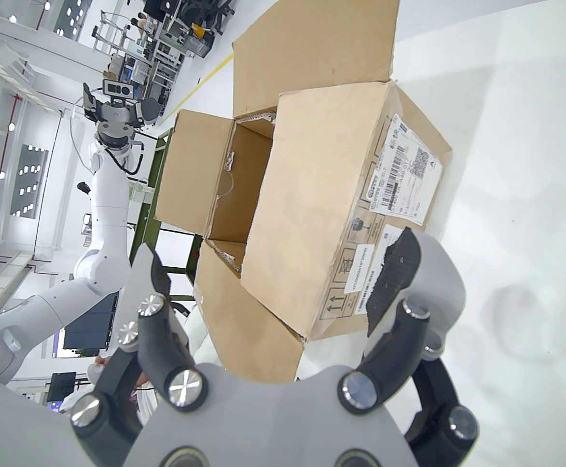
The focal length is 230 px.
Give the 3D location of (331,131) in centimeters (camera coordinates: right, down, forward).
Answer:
(4.2, -9.1, 20.3)

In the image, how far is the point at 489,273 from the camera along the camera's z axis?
0.23 meters

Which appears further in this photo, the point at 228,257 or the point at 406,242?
the point at 228,257

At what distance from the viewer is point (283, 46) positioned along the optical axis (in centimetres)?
26.0

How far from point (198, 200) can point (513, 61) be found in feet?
1.60

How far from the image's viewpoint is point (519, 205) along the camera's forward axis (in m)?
0.22

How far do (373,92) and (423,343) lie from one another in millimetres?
187

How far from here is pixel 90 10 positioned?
162.10 inches

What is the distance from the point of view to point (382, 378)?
6.1 centimetres

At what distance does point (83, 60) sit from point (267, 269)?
665.9 centimetres

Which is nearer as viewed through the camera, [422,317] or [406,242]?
[422,317]

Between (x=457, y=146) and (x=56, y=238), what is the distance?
716.1cm

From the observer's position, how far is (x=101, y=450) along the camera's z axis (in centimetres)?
5.0

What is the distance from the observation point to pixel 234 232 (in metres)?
0.46

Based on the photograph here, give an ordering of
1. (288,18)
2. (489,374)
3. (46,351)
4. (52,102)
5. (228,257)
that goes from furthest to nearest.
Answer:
(52,102) → (46,351) → (228,257) → (288,18) → (489,374)

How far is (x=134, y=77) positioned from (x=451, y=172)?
6444mm

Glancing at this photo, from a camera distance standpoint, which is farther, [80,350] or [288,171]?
[80,350]

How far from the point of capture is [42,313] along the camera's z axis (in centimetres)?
41.6

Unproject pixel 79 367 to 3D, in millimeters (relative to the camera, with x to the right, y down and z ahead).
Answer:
(-3914, 2579, 4118)

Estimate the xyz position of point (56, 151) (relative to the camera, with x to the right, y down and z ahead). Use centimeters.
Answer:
(-520.0, -186.9, 484.5)

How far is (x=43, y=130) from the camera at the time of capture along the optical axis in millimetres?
4758

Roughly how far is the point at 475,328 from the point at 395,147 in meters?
0.21

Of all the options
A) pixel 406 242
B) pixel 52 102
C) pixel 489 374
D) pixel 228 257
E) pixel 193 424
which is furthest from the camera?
pixel 52 102
